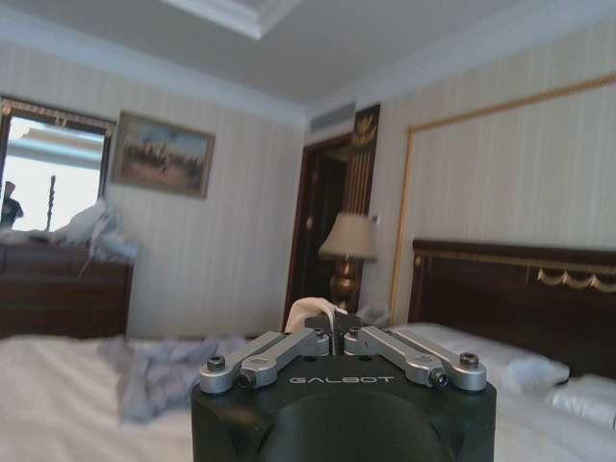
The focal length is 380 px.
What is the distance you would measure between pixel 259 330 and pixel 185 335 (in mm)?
740

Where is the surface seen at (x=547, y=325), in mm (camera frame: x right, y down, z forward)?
(1132, 430, 1797)

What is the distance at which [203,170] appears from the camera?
3.49 meters

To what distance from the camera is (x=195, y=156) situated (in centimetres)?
344.8

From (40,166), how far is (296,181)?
2230 millimetres

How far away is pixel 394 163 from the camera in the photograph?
283.6 centimetres

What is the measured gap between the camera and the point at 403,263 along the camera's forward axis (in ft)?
8.64

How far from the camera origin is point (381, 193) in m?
2.91

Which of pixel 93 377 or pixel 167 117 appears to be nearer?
pixel 93 377

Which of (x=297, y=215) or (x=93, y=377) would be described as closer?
(x=93, y=377)

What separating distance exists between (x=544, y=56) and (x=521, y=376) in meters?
1.62

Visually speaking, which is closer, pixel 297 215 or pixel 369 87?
pixel 369 87

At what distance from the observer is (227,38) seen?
2.77m

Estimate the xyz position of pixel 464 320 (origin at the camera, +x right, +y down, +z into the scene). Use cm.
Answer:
(88.2, 48.1, 215.8)

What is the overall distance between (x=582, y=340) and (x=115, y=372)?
187.7 centimetres

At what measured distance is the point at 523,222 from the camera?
196.6 cm

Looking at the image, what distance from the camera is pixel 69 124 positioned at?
2.90 metres

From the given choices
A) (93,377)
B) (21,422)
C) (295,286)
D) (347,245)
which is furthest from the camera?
(295,286)

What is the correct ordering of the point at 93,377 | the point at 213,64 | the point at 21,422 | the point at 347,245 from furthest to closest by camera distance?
the point at 213,64 > the point at 347,245 > the point at 93,377 > the point at 21,422

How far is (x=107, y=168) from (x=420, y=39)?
8.382 ft

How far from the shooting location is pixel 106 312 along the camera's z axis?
8.804 feet

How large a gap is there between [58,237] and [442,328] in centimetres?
260.2

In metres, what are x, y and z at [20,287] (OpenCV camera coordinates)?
(-1.857, 0.331, 2.417)
